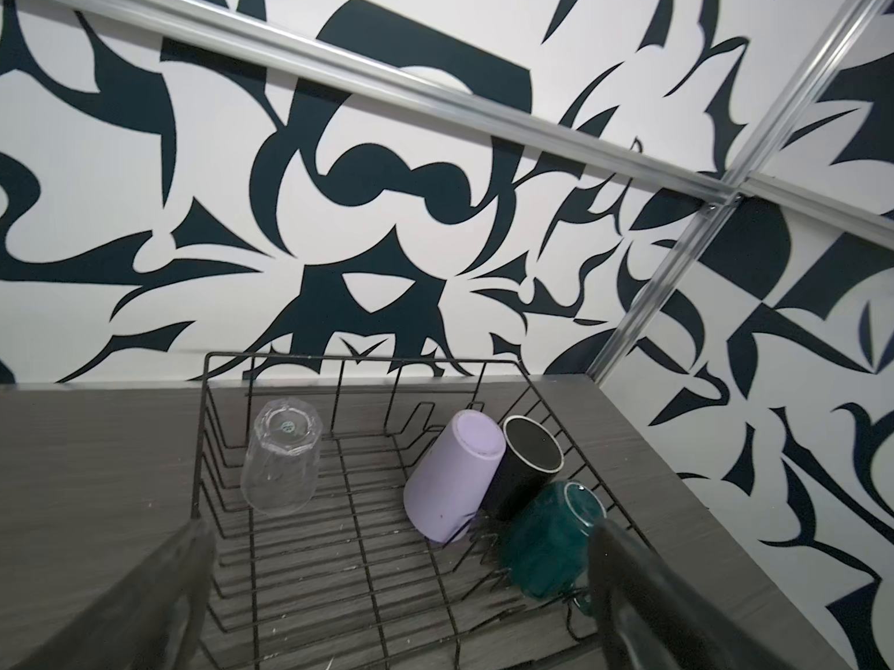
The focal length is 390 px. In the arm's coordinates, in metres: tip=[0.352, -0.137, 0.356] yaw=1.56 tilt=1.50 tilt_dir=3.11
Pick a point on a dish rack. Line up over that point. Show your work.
Dish rack: pixel (341, 599)
Going straight down, the gripper lands: below the image
Error right in the image ≈ 0.042 m
Error up in the image ≈ 0.136 m
Image right, in the arm's axes = (cos(yaw), sin(yaw)) = (cos(1.56), sin(1.56)) = (0.011, 1.000)
Image up, in the arm's axes = (-sin(yaw), cos(yaw)) = (-1.000, 0.011)
Move = error right × image right + error up × image up = 0.042 × (0.011, 1.000) + 0.136 × (-1.000, 0.011) = (-0.136, 0.043) m
New position = tip + move = (0.352, -0.137) + (-0.136, 0.043) = (0.216, -0.094) m
Length of the move = √((-0.136)² + 0.043²) = 0.143 m
Lined up before the move (within 0.02 m)? 0.143 ≥ 0.02, so no
